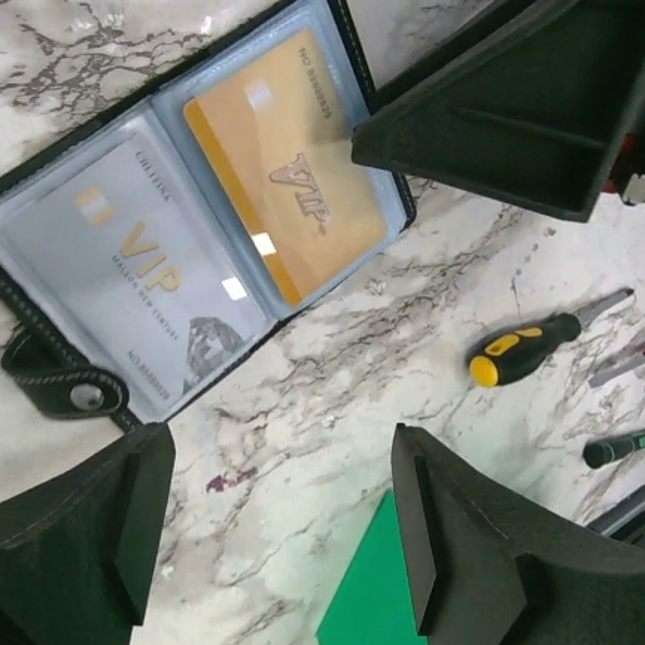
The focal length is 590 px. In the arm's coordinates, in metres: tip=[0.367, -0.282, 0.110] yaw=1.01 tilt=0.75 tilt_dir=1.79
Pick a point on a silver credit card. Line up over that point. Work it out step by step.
Silver credit card: pixel (131, 276)
Where the gripper would land: (158, 341)
Error right in the image ≈ -0.008 m
Error up in the image ≈ 0.026 m
Image right, in the arm's axes = (cos(yaw), sin(yaw)) = (cos(1.01), sin(1.01)) = (0.532, 0.847)
Image up, in the arm's axes = (-sin(yaw), cos(yaw)) = (-0.847, 0.532)
Move = error right × image right + error up × image up = -0.008 × (0.532, 0.847) + 0.026 × (-0.847, 0.532) = (-0.026, 0.007) m
New position = tip + move = (0.367, -0.282) + (-0.026, 0.007) = (0.341, -0.275) m
Length of the move = √((-0.026)² + 0.007²) = 0.027 m
Lined up already (within 0.02 m)? 0.027 ≥ 0.02, so no
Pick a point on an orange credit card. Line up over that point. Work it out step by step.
Orange credit card: pixel (288, 164)
Where the gripper would land: (158, 341)
Error right in the image ≈ 0.048 m
Error up in the image ≈ 0.062 m
Image right, in the arm's axes = (cos(yaw), sin(yaw)) = (cos(1.01), sin(1.01)) = (0.532, 0.847)
Image up, in the arm's axes = (-sin(yaw), cos(yaw)) = (-0.847, 0.532)
Move = error right × image right + error up × image up = 0.048 × (0.532, 0.847) + 0.062 × (-0.847, 0.532) = (-0.027, 0.074) m
New position = tip + move = (0.367, -0.282) + (-0.027, 0.074) = (0.340, -0.208) m
Length of the move = √((-0.027)² + 0.074²) = 0.079 m
Lined up already (within 0.02 m)? 0.079 ≥ 0.02, so no
